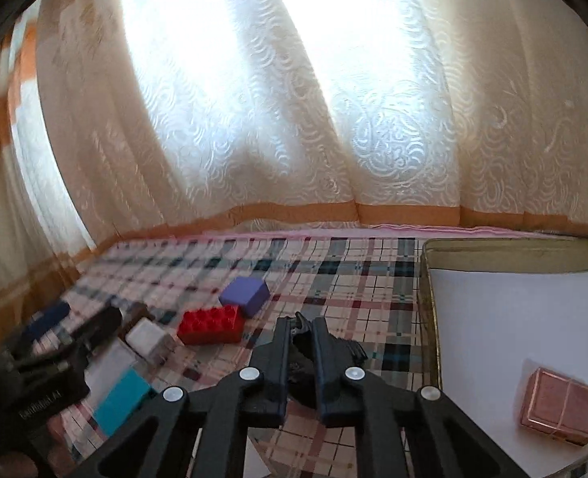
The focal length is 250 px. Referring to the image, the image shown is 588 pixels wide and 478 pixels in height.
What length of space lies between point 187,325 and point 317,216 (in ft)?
0.74

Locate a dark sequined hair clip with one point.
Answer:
(335, 348)

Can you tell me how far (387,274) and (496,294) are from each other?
4.62 inches

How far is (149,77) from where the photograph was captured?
268 mm

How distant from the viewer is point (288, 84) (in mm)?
244

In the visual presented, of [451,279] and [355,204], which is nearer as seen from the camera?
[451,279]

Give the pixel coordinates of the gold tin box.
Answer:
[425, 290]

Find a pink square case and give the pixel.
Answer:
(559, 405)

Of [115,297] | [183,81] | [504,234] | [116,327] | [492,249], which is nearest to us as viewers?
[116,327]

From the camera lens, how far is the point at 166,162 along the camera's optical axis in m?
0.36

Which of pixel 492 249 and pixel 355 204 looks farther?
pixel 355 204

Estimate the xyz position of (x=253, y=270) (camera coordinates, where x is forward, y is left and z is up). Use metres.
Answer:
(0.305, 0.051, -0.038)

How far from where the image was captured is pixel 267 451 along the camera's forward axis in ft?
0.38

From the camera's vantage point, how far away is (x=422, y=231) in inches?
11.22

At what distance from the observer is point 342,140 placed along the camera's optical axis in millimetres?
283

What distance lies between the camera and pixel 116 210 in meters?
0.49

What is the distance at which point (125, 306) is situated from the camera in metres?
0.30

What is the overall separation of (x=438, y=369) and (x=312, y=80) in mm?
289

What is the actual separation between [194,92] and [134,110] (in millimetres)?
111

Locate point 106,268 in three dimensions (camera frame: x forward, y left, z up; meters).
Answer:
(0.444, 0.429, -0.055)
